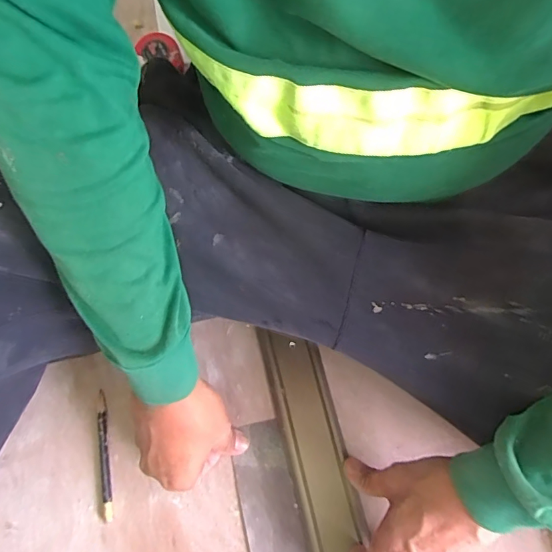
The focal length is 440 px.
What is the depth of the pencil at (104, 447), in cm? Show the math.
Edge pixels: (100, 389), (107, 522)
Actual size across the line of sight ≈ 13.7 cm
Size in the image = √((107 - 100)² + (522 - 389)²) = 133 px
Distance = focal length × actual size / size in the image = 440 × 13.7 / 133 = 45.3 cm
